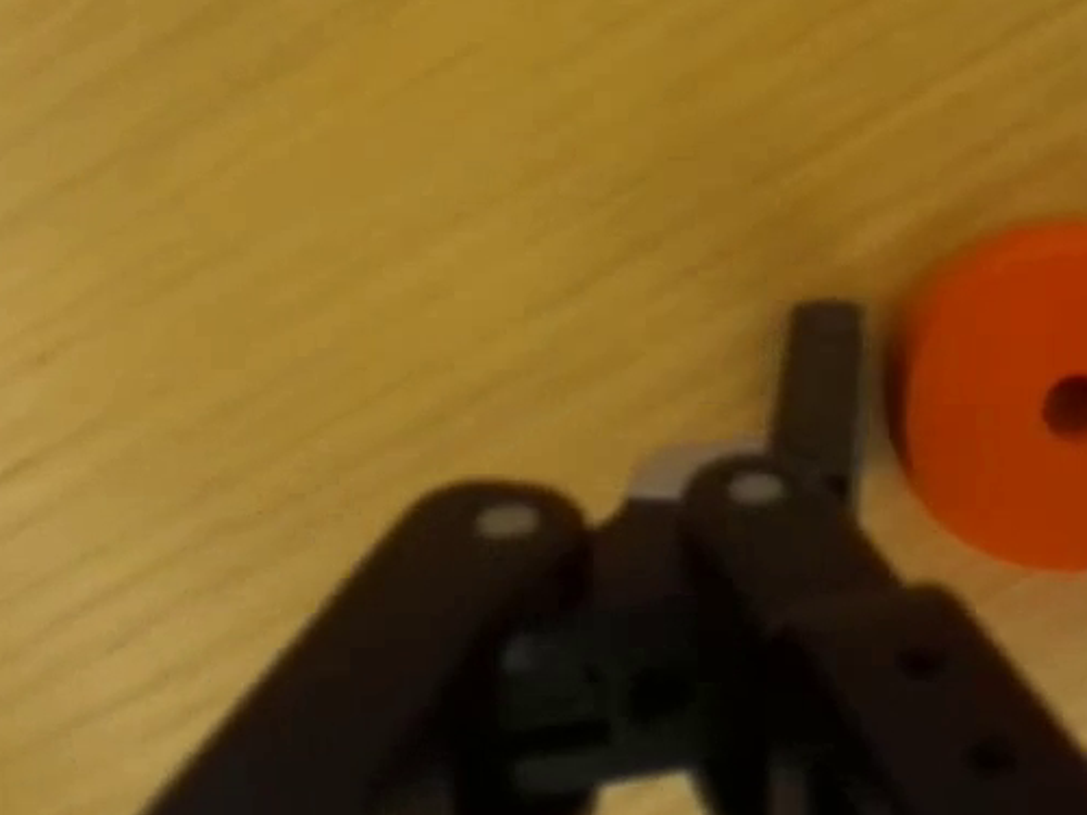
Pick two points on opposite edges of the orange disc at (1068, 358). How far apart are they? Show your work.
Real size: about 3.5 cm
Edge pixels: (1068, 218), (1068, 572)
Size in the image = 572 - 218 = 354 px
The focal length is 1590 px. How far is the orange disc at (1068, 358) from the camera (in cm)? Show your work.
Depth = focal length * real size / size in the image = 1590 * 3.5 / 354 = 15.7 cm
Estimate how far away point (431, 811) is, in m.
0.093
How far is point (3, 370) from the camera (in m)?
0.161
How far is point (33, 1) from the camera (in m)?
0.151
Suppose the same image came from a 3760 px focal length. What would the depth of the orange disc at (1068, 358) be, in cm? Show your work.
Depth = focal length * real size / size in the image = 3760 * 3.5 / 354 = 37.2 cm
